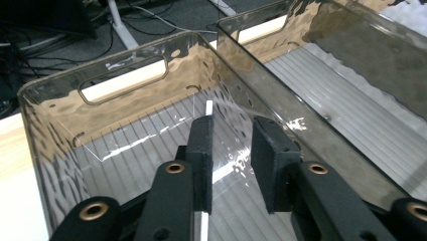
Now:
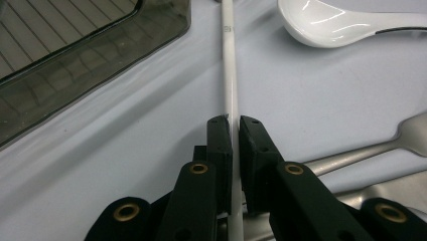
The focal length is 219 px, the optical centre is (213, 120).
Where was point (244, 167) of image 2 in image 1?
on the gripper
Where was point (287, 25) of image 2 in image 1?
out of view
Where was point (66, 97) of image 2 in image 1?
out of view
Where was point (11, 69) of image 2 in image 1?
out of view
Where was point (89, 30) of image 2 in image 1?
out of view
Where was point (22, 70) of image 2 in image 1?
out of view
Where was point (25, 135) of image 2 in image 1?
out of view
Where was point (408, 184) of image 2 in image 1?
out of view
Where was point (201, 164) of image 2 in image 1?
on the gripper
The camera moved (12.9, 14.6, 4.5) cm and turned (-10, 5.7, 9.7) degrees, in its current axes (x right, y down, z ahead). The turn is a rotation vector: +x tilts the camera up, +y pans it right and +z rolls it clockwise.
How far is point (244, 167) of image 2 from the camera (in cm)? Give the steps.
In image 1: it moves with the camera, so can't triangulate
Depth by eye: about 8.7 cm
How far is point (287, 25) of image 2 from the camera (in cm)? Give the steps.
In image 1: out of view, so can't triangulate
Depth by eye: about 12.5 cm
